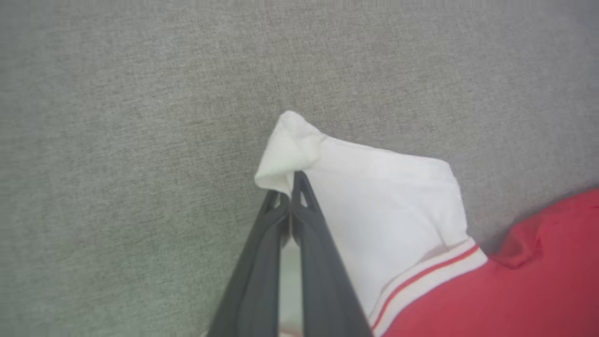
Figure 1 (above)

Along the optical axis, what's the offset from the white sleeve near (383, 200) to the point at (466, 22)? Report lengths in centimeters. 3.4cm
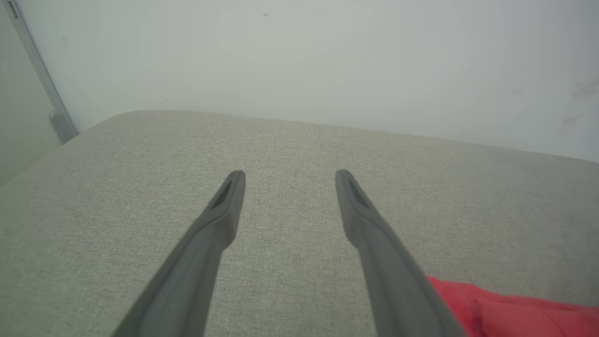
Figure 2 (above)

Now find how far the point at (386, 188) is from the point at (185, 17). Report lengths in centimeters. 56.9cm
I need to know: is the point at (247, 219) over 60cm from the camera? no
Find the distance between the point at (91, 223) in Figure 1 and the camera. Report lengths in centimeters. 11.7cm
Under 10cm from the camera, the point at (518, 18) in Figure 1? no
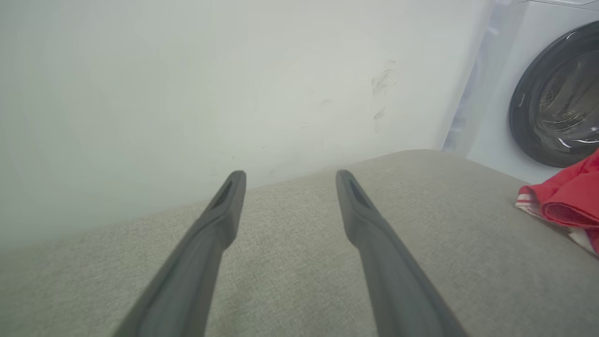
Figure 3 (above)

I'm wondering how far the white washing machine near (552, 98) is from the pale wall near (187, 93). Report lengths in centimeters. 100.8cm
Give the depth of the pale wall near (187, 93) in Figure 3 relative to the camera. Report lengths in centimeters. 37.4cm
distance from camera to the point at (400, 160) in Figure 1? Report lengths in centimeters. 14.2cm
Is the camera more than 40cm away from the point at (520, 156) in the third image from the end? no
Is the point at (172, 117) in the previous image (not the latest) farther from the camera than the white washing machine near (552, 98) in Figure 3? no
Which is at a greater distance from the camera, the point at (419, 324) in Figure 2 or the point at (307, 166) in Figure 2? the point at (307, 166) in Figure 2
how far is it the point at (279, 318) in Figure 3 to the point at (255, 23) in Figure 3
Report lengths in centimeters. 42.3cm
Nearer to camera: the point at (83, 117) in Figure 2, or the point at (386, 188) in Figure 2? the point at (386, 188) in Figure 2
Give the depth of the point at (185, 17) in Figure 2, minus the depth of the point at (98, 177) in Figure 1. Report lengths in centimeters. 39.8cm
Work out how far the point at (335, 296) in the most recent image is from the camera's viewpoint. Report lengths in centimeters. 16.5cm
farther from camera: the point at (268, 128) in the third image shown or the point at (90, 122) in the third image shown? the point at (268, 128) in the third image shown
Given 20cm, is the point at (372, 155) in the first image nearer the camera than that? yes
